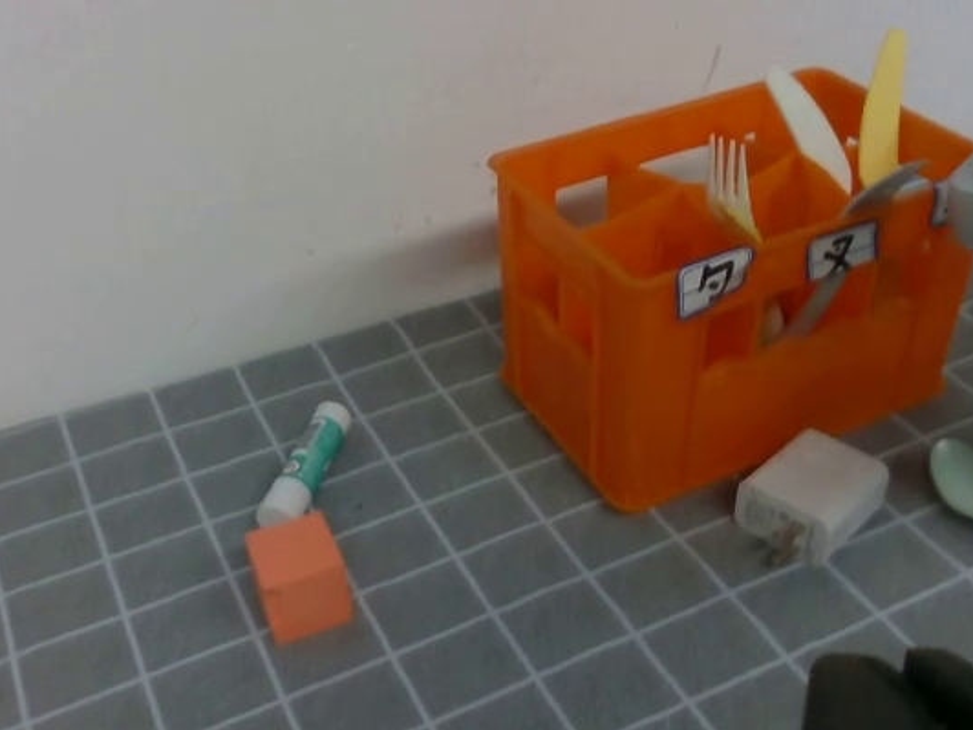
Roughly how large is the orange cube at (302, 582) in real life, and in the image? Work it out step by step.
Actual span ≈ 5.1 cm
Edge pixels: (284, 522), (318, 632)
Span in the image = √((318 - 284)² + (632 - 522)²) = 115 px
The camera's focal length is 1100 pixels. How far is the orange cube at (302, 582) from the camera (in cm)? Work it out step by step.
Depth = focal length · actual span / span in the image = 1100 · 5.1 / 115 = 48.8 cm
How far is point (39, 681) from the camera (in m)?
0.48
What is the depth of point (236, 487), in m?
0.57
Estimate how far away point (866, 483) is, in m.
0.50
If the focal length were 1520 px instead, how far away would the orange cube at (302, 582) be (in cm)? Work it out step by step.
Depth = focal length · actual span / span in the image = 1520 · 5.1 / 115 = 67.4 cm
